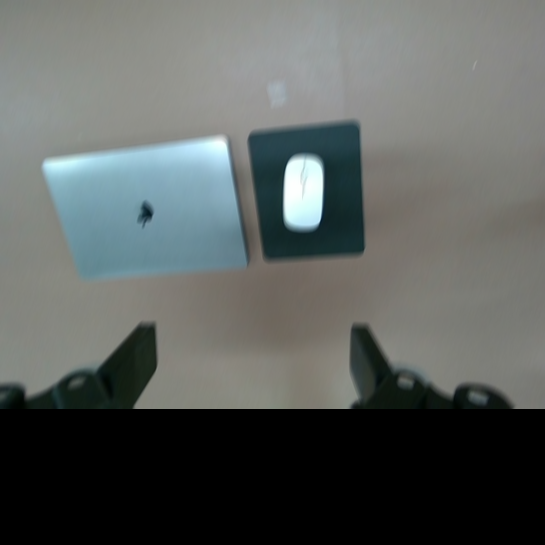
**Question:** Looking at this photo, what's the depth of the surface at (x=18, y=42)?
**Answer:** approximately 47.2 cm

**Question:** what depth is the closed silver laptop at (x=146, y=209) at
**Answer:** approximately 52.1 cm

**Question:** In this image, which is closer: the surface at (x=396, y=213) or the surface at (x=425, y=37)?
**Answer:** the surface at (x=425, y=37)

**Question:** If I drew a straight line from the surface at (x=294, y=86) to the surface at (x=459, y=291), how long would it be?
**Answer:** approximately 41.6 cm

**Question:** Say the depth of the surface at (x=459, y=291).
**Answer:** approximately 53.4 cm

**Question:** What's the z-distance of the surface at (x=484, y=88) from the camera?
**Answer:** approximately 44.3 cm

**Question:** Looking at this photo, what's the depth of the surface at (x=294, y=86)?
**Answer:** approximately 46.1 cm

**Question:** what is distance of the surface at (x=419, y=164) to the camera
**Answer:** approximately 48.0 cm

